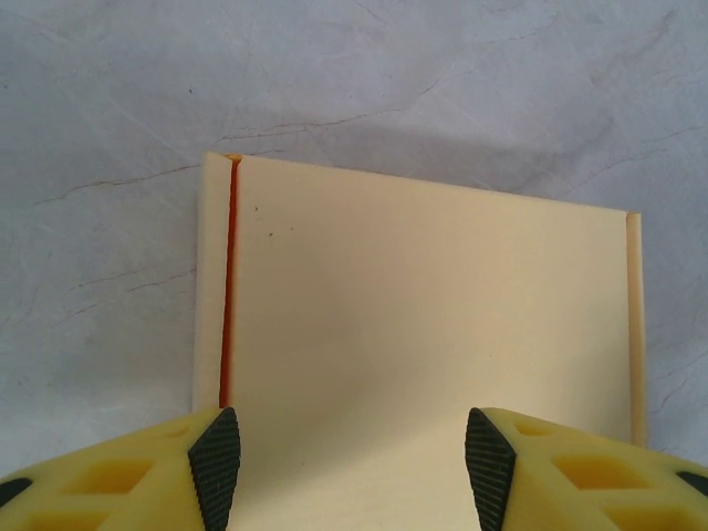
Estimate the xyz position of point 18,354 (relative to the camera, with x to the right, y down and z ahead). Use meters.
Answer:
(-0.088, 0.023, 0.115)

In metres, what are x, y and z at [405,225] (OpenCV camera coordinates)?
(0.017, -0.012, 0.130)

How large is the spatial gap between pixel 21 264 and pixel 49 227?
1.2 centimetres

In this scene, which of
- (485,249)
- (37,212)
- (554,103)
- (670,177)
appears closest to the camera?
(37,212)

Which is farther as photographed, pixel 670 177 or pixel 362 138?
pixel 670 177

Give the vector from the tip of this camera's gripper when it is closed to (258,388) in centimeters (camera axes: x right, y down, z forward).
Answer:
(-2.3, -0.4, 1.7)

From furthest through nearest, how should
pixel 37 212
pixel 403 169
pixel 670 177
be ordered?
pixel 670 177, pixel 403 169, pixel 37 212

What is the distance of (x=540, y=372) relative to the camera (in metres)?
0.153

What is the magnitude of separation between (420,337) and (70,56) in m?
0.131

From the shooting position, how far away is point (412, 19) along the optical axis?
0.175 meters

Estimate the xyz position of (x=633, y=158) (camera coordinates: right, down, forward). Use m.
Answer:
(0.153, -0.058, 0.230)

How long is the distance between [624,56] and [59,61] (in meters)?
0.262

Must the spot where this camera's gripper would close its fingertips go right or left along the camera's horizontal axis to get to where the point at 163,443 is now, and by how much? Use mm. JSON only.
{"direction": "left", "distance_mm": 32}

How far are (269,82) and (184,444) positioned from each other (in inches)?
4.73

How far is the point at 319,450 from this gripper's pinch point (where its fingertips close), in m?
0.030

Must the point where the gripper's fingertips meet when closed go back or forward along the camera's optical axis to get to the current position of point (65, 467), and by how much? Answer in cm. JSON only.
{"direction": "back", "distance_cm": 2.8}

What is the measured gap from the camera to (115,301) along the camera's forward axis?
125mm

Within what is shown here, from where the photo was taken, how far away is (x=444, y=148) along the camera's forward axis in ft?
0.582

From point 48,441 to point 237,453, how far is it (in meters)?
0.063

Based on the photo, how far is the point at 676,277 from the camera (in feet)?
0.785

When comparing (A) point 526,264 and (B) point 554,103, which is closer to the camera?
(A) point 526,264

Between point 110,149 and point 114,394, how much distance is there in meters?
0.071

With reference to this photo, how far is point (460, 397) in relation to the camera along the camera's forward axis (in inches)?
5.41

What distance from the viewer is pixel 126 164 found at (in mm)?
128

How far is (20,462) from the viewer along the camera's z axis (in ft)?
0.372

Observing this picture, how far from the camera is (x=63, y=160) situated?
12.2cm
